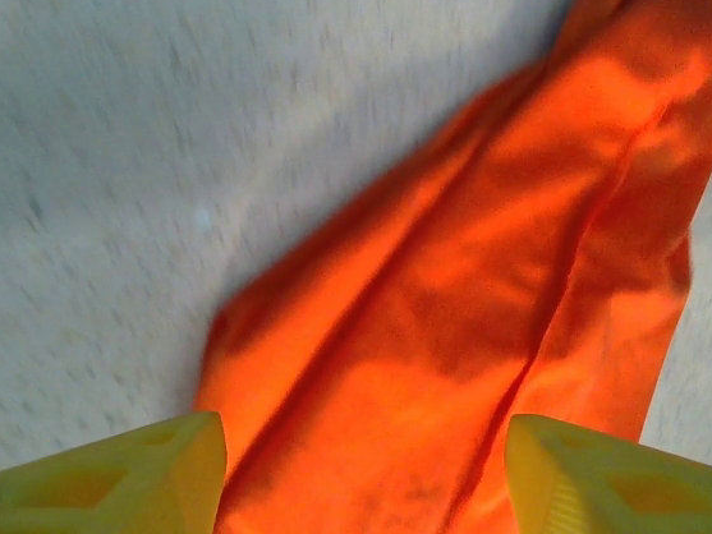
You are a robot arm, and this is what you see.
In this picture, how far from the camera is the point at (x=510, y=30) (m)?
About 0.297 meters.

In this picture, how far from the camera is the point at (x=701, y=429) (m)?
About 0.359 meters.

In this picture, how far from the camera is the point at (x=377, y=178) (m)?
About 0.255 meters.

In this picture, how far from the camera is the point at (x=24, y=137) (m)?
About 0.192 meters.

In this picture, how far from the camera is the point at (x=680, y=327) (m)?
About 0.353 meters.

In this picture, how far from the camera is the point at (x=142, y=99) (m)?
About 0.211 meters.

Checking: how far is the point at (x=24, y=137) from the point at (x=510, y=30) (m)?
About 0.264 meters.

